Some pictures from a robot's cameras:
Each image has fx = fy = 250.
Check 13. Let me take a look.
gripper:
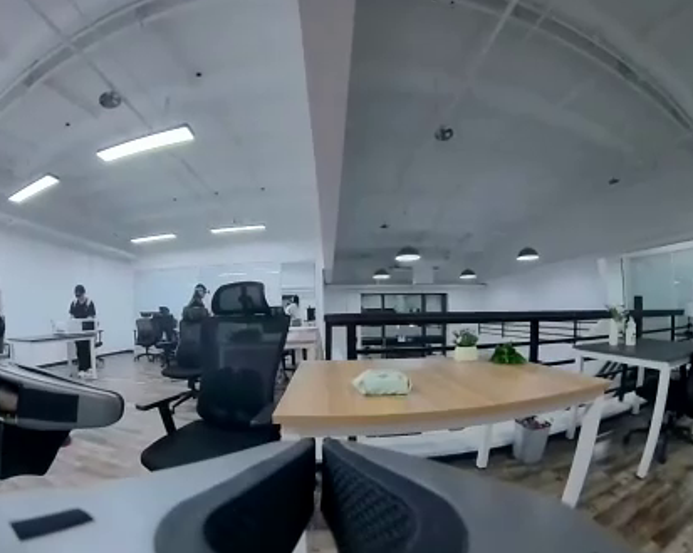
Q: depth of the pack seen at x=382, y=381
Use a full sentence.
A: The pack seen at x=382, y=381 appears at a camera distance of 2.4 ft.
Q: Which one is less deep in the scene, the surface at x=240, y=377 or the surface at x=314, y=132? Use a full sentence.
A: Weighing the surface at x=240, y=377 against the surface at x=314, y=132 for camera distance, the nearer is the surface at x=240, y=377.
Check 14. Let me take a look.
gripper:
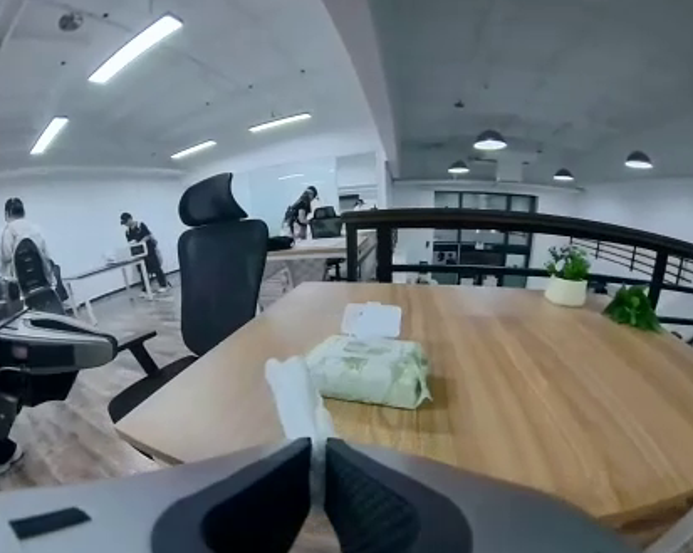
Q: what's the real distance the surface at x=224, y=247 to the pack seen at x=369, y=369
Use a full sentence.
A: The actual distance between the surface at x=224, y=247 and the pack seen at x=369, y=369 is close to 2.6 ft.
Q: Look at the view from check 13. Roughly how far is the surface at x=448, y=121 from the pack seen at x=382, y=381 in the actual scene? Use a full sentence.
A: The vector from the surface at x=448, y=121 to the pack seen at x=382, y=381 has a length of 12.0 ft.
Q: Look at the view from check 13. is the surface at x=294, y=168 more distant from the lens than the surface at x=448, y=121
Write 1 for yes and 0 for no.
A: 1
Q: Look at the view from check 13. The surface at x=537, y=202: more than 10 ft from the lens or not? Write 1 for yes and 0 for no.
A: 1
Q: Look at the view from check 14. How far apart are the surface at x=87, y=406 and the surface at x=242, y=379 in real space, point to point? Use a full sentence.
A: Between the surface at x=87, y=406 and the surface at x=242, y=379, the distance is 6.6 ft.
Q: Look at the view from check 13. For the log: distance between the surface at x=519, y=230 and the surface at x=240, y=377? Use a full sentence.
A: Measured in 3D, the distance from the surface at x=519, y=230 to the surface at x=240, y=377 is 22.1 ft.
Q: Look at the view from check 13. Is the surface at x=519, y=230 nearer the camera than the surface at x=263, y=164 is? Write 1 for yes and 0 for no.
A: 0
